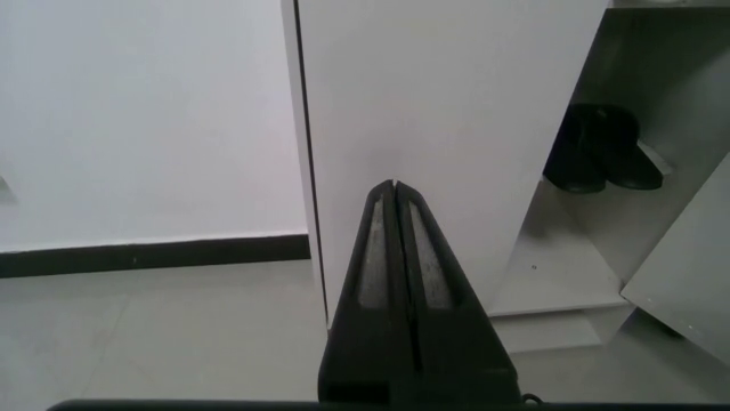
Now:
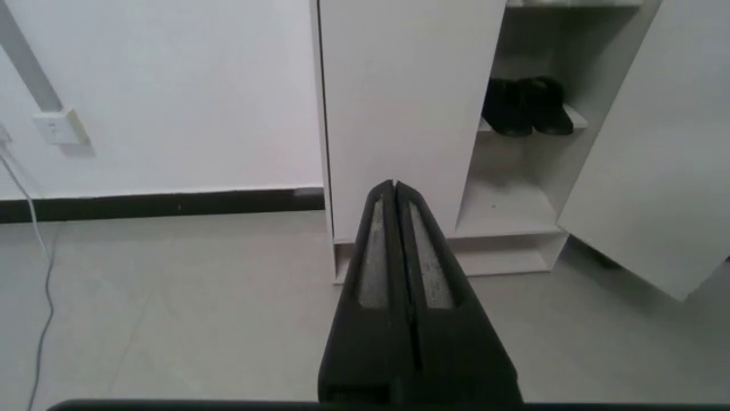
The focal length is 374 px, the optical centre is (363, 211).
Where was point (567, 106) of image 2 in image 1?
[643, 145]
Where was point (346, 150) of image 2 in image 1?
[341, 223]
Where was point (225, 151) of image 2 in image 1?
[187, 194]
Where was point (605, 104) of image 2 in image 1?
[712, 147]
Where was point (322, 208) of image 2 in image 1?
[313, 258]
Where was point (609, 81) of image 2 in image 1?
[722, 115]
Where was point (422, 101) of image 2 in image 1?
[457, 154]
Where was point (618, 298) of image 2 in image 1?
[698, 386]
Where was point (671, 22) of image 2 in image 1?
out of view
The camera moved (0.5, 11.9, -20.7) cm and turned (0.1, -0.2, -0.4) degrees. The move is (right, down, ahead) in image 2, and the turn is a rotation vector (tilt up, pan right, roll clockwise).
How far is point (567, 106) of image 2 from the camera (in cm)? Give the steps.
Same point in image 1: (643, 145)
Lens distortion: small
Without the rotation = (643, 145) rotated by (-0.1, 0.2, 0.4) degrees = (645, 147)
Shift in x = 645 - 567 = 78 px
Pixels from centre = 645 - 363 = 282 px
Depth = (focal length * move right - pixels from centre * move ahead) / shift = (374 * 0.5 - 282 * (-20.7)) / 78 = (187 - (-5837.4)) / 78 = 6024.4 / 78 = 77.2 cm
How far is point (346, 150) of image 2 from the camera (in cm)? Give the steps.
Same point in image 1: (341, 223)
Lens distortion: small
Without the rotation = (341, 223) rotated by (-0.1, 0.2, 0.4) degrees = (342, 224)
Shift in y = 224 - 150 = 74 px
Pixels from centre = 224 - 211 = 13 px
Depth = (focal length * move down - pixels from centre * move ahead) / shift = (374 * 11.9 - 13 * (-20.7)) / 74 = (4450.6 - (-269.1)) / 74 = 4719.7 / 74 = 63.8 cm
